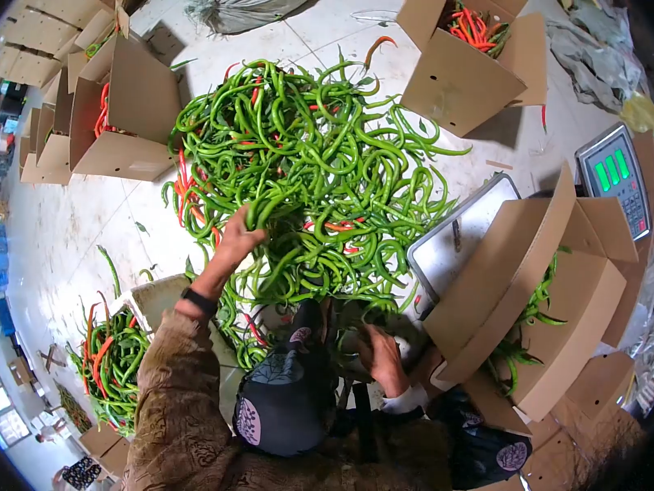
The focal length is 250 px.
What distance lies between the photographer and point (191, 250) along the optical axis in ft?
2.205

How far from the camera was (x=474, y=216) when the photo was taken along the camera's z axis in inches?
19.63

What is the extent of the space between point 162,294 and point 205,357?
11.83 inches

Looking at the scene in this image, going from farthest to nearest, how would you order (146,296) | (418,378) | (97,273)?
(97,273) > (418,378) > (146,296)

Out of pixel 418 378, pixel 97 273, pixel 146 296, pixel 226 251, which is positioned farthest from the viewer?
pixel 97 273

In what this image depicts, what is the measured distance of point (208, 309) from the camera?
0.371 m

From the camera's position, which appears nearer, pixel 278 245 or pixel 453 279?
pixel 453 279

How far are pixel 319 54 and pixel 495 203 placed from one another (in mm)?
616

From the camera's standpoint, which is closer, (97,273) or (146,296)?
(146,296)

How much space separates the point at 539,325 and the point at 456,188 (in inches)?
15.72

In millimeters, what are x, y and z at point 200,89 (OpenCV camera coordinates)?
(-414, -504, 628)

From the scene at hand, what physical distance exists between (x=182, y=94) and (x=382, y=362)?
37.23 inches

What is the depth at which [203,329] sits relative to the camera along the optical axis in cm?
35.5

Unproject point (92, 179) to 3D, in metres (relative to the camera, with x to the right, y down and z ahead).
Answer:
(-0.973, -0.257, 0.674)

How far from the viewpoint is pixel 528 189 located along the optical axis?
0.550 metres

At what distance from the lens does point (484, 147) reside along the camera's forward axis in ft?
1.835

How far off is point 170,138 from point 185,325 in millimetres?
474

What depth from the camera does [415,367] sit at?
0.663m

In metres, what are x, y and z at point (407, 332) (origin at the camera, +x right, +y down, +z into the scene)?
(0.220, 0.239, 0.638)

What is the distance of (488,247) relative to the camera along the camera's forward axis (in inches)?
17.36

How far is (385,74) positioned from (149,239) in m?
0.891

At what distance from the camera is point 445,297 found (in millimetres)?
493
